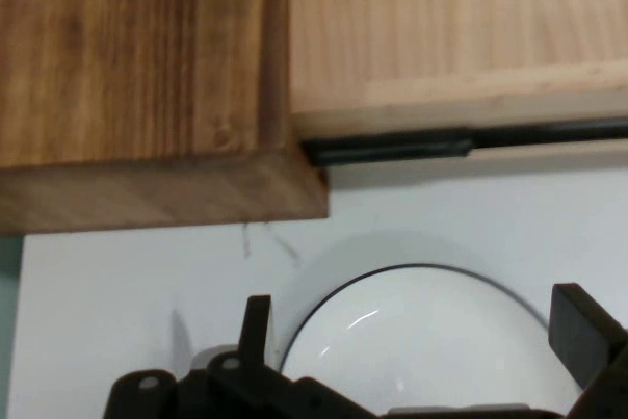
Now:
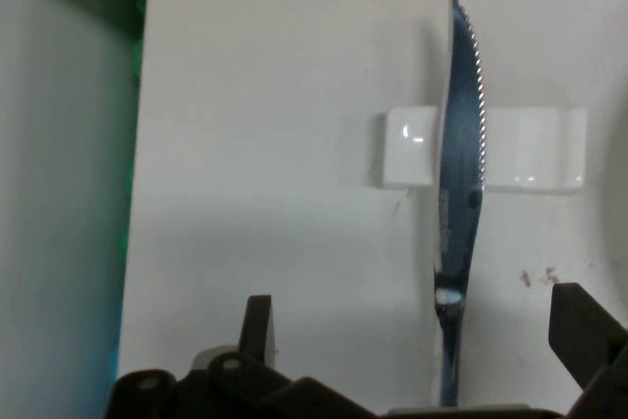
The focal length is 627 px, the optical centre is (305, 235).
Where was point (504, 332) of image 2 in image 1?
out of view
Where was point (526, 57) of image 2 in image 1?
[226, 333]
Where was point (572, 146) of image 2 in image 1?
hidden
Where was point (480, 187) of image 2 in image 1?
hidden
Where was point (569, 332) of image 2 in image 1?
on the gripper
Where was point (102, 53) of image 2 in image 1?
[9, 303]
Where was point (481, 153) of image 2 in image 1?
hidden
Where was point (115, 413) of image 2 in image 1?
on the gripper
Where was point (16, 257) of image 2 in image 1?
out of view
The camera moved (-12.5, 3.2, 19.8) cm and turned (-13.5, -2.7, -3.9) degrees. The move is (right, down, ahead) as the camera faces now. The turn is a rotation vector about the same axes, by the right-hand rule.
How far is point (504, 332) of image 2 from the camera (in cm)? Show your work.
In image 1: out of view, so can't triangulate
Depth ≈ 24.8 cm
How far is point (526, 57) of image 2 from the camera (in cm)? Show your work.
In image 1: (226, 333)
Lens distortion: small
Without the rotation = (226, 333) rotated by (13.5, 2.7, 3.9) degrees = (255, 180)
Shift in x = 255 - 526 = -271 px
Pixels from centre = 255 - 305 = -50 px
Depth = (focal length × move right - pixels from centre × move ahead) / shift = (627 × (-12.5) - (-50) × 19.8) / (-271) = (-7837.5 - (-990)) / (-271) = -6847.5 / (-271) = 25.3 cm
